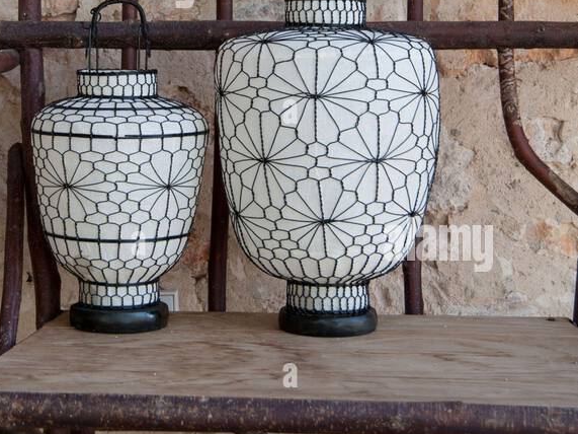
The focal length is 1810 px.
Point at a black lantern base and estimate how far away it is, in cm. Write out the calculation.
Pixel: (119, 317)
Endpoints: (70, 319), (167, 317)
Size in pixels = sqrt((167 - 70)^2 + (319 - 317)^2) = 97 px
Real size ≈ 9.2 cm
Distance from the camera = focal length * real size / size in pixels = 1810 * 9.2 / 97 = 171.7 cm
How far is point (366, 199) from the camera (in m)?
1.627
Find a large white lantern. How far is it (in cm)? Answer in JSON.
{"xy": [326, 150], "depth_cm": 162.0}
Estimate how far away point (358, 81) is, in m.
1.617
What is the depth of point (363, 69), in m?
1.619
